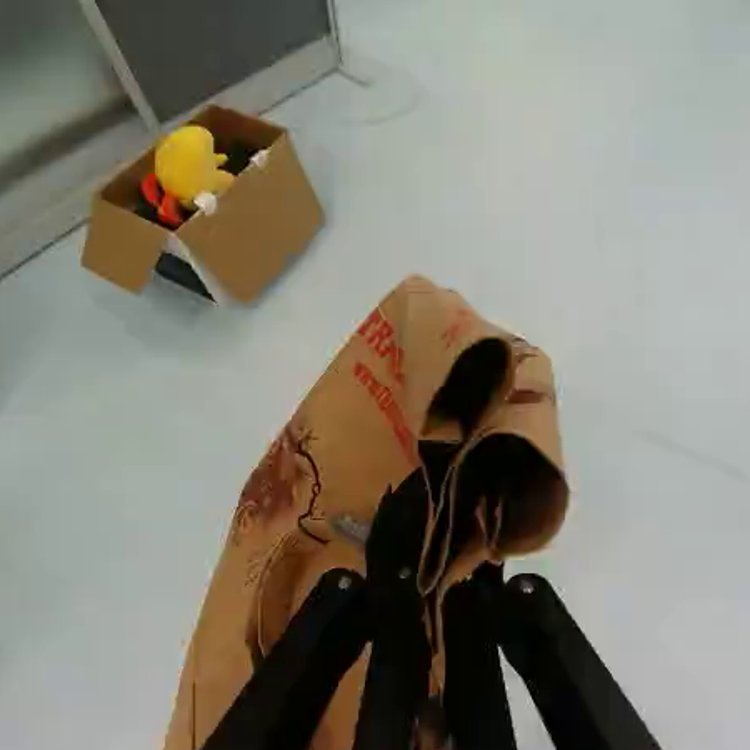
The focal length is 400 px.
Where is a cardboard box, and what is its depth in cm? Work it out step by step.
Pixel: (264, 220)
Opposite edges: (122, 287), (294, 149)
Apparent size = √((294 - 122)² + (287 - 149)²) = 221 px
Real size ≈ 59.1 cm
Distance from the camera = focal length × real size / apparent size = 400 × 59.1 / 221 = 107.0 cm
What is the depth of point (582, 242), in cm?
136.2
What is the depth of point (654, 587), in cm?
89.6
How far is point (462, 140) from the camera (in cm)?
160.1
